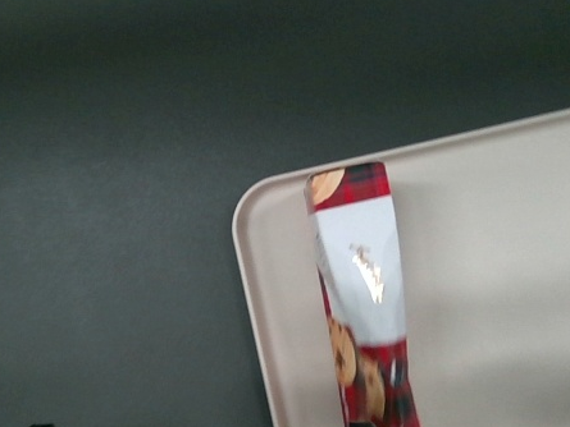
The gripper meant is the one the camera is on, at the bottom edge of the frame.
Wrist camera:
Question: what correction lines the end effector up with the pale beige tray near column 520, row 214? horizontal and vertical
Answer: right: 19.7 centimetres, then up: 5.9 centimetres

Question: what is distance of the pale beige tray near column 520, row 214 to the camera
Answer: 31.9 centimetres

